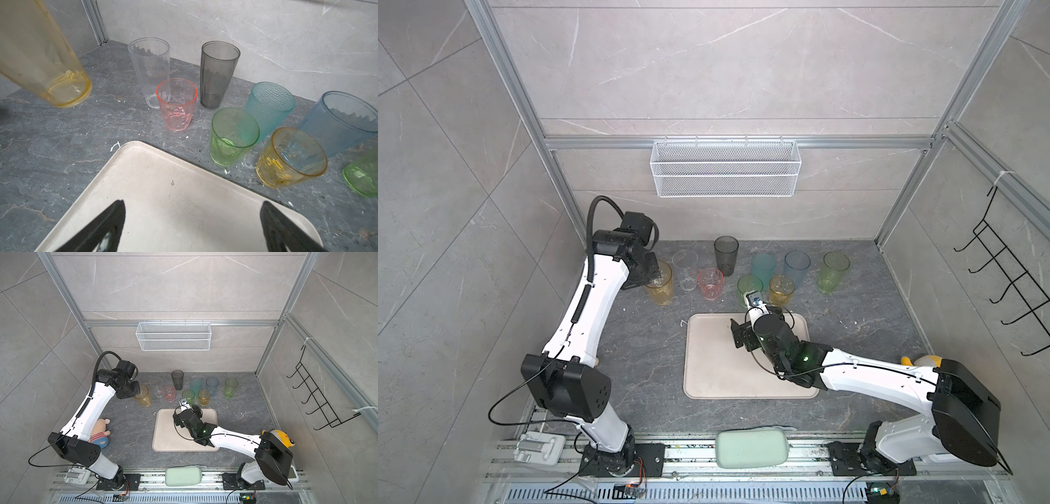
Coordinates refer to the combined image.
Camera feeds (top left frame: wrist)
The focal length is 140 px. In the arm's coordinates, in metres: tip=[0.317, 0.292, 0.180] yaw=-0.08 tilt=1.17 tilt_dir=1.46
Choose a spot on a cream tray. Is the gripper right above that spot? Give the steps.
Cream tray: pixel (163, 196)
Spot straight below the gripper: (186, 234)
Offset right in the image: about -0.043 m
Offset up in the image: about 0.052 m
Image right, in the arm's axes = (cos(yaw), sin(yaw)) = (cos(-0.08), sin(-0.08)) = (0.997, -0.080)
Image up, in the arm's axes = (-sin(yaw), cos(yaw)) = (0.080, 0.997)
Move = offset right * image right + offset up * image up = -0.043 * (0.997, -0.080) + 0.052 * (0.080, 0.997) = (-0.039, 0.055) m
Goal = tip + move = (0.317, 0.292) + (-0.039, 0.055) = (0.278, 0.347) m
Length of the move = sqrt((-0.039)^2 + 0.055^2) = 0.067 m
Lined up (within 0.02 m)? 0.067 >= 0.02, so no
